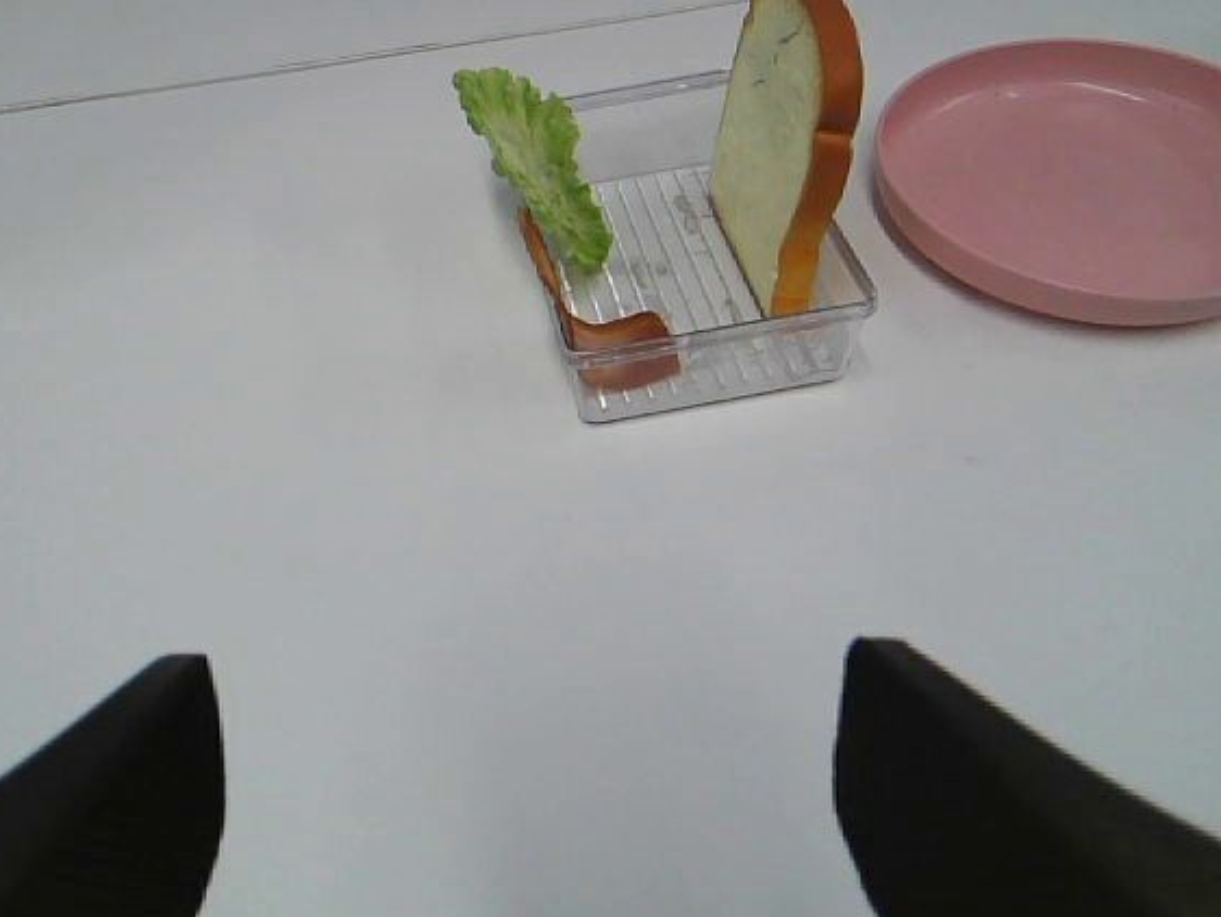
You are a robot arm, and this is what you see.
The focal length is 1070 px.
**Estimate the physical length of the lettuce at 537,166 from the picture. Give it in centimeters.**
approx. 11.2 cm

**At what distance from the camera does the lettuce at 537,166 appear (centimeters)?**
approx. 53.1 cm

